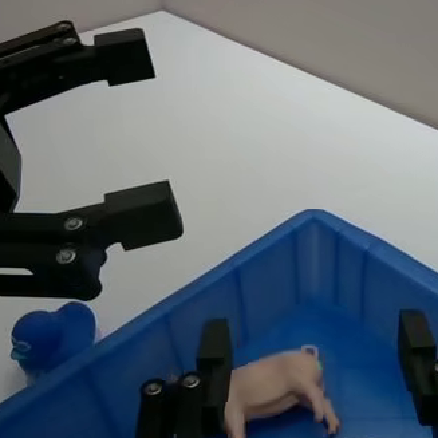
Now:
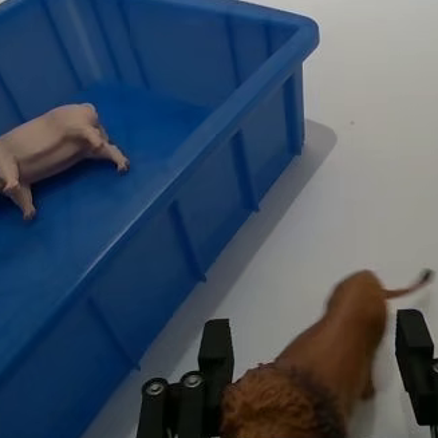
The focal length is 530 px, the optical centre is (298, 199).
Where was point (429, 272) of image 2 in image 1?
out of view
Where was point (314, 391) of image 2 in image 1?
out of view
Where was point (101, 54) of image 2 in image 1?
[326, 280]
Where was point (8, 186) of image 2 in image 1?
[233, 433]
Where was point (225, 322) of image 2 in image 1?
out of view
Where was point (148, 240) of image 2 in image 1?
out of view
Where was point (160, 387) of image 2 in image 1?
on the gripper
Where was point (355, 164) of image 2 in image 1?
out of view
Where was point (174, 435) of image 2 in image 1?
on the gripper
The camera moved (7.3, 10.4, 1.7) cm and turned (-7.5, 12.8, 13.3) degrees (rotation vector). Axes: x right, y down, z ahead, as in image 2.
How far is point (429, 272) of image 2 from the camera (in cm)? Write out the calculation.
Same point in image 1: out of view, so can't triangulate
Estimated depth: about 23.8 cm
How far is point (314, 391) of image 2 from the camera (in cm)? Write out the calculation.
Same point in image 1: out of view, so can't triangulate
Estimated depth: about 14.3 cm
